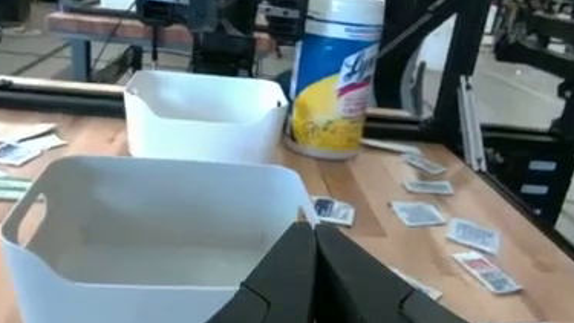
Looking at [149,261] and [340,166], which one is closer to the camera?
[149,261]

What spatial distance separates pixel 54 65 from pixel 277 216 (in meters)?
4.210

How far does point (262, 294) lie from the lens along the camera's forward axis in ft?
0.236

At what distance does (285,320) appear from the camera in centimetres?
6.5

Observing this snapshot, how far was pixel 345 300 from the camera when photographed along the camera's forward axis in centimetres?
7.9

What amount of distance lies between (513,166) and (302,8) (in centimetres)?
48.1

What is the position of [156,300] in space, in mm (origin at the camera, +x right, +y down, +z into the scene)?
(-79, 84, 295)

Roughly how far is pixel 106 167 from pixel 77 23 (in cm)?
152.0

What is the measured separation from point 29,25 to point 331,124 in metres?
5.056

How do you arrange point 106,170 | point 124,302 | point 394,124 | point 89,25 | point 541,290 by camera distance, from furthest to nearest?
point 89,25 → point 394,124 → point 541,290 → point 106,170 → point 124,302

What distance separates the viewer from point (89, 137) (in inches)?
25.31

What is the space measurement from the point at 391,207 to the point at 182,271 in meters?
0.257

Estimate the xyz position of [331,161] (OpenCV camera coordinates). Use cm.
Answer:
(5.9, 0.0, 66.9)

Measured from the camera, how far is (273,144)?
2.037 ft

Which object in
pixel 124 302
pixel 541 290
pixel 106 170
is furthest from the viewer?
pixel 541 290

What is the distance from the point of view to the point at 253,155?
0.611m

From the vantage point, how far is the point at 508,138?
819 millimetres

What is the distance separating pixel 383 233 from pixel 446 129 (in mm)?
360

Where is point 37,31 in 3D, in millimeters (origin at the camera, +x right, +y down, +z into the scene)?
(-2468, -1286, 4830)

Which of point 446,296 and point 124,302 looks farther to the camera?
point 446,296

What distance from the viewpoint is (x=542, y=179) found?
0.851m

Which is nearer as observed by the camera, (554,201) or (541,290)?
(541,290)

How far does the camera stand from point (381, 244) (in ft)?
1.559
